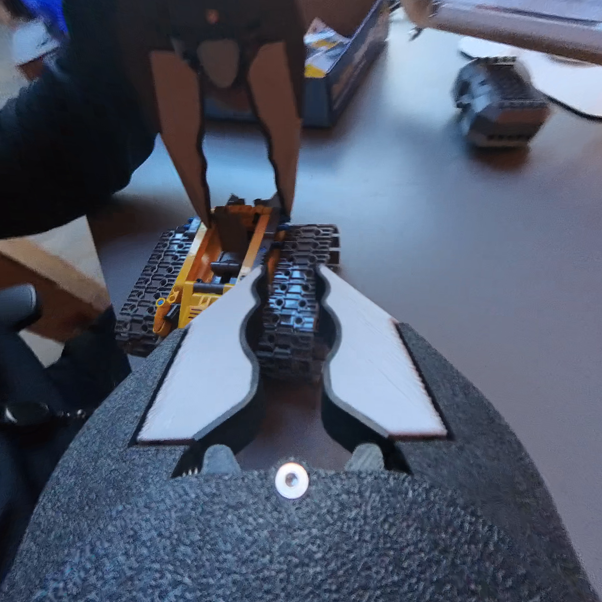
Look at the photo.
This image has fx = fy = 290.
Depth of point (x=427, y=487) from the viewer?
Roughly 5.2 cm.
I'm wondering how far point (x=400, y=165) is from point (x=21, y=315).
Roughly 48.3 cm.
Quick one: depth of point (x=3, y=362)?
Roughly 24.2 cm.
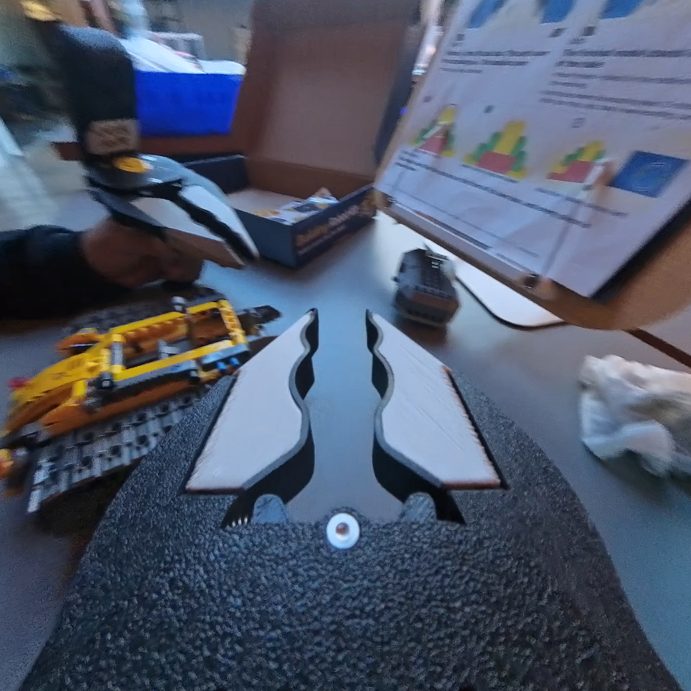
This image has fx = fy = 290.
Depth of point (x=460, y=224) from the viewer?
Roughly 28.6 cm.
I'm wondering how far point (x=232, y=199) is from point (x=460, y=224).
Roughly 46.4 cm.
Quick one: depth of point (x=105, y=66)?
Roughly 20.3 cm.
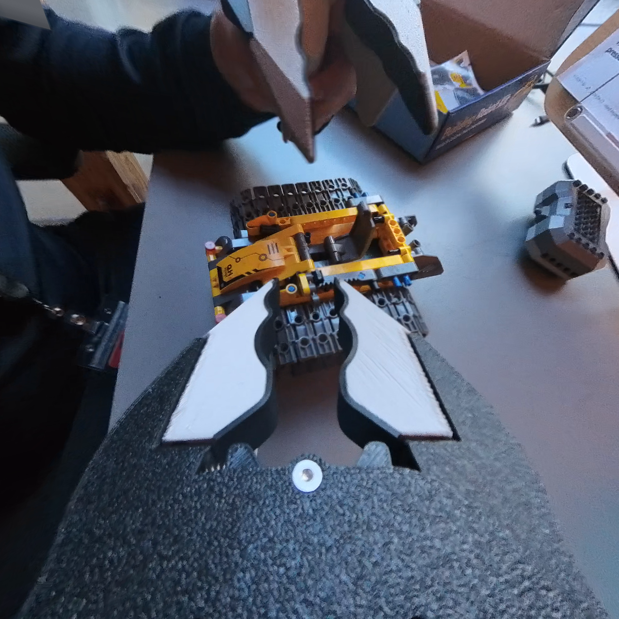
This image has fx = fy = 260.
Depth of point (x=268, y=0) from the viewer?
Roughly 12.7 cm.
I'm wondering how far point (x=268, y=0) is from point (x=533, y=474).
Roughly 21.2 cm.
Quick one: depth of point (x=270, y=375)?
Roughly 7.9 cm.
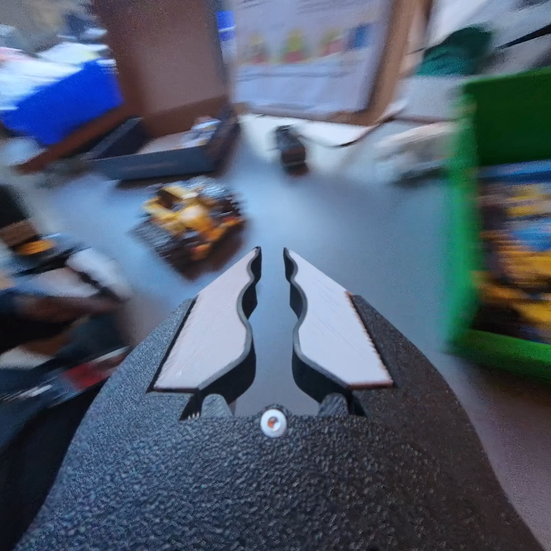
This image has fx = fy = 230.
Depth of point (x=548, y=240) from the viewer?
Roughly 21.7 cm.
I'm wondering how far point (x=358, y=352) is from point (x=548, y=240).
Roughly 27.8 cm.
Quick one: depth of point (x=73, y=156)?
Roughly 73.0 cm.
